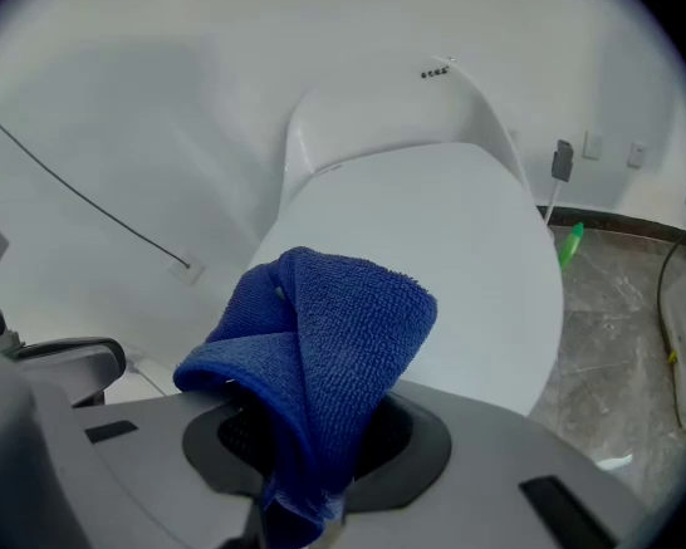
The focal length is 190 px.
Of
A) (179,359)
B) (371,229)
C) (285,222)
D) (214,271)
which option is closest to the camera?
(371,229)

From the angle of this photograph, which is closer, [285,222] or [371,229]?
[371,229]

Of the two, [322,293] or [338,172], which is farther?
[338,172]

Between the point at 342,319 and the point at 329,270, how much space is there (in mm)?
24

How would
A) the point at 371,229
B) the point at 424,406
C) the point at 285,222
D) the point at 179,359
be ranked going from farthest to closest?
the point at 179,359 > the point at 285,222 > the point at 371,229 > the point at 424,406

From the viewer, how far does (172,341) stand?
1.365 feet

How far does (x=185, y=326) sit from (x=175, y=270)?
0.18m

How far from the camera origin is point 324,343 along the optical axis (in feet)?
0.23

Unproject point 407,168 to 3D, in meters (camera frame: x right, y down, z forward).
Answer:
(0.098, -0.155, 0.257)

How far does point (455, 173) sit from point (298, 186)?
0.29 metres

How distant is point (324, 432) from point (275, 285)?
0.255 ft

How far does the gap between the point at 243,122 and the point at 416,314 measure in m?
0.97

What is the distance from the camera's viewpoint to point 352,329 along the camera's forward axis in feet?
0.23

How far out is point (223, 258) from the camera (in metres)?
0.60

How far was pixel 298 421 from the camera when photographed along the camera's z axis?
0.190 feet

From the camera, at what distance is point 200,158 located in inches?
20.29

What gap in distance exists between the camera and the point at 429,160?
0.25 meters

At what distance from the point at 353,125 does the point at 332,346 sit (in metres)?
0.41

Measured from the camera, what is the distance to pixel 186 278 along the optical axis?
481mm

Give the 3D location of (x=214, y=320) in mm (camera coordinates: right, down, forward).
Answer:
(-436, 159, 549)

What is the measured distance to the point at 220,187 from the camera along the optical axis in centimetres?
59.7

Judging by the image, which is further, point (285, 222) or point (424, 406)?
point (285, 222)

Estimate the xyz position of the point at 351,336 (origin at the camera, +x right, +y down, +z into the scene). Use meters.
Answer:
(0.003, 0.023, 0.070)
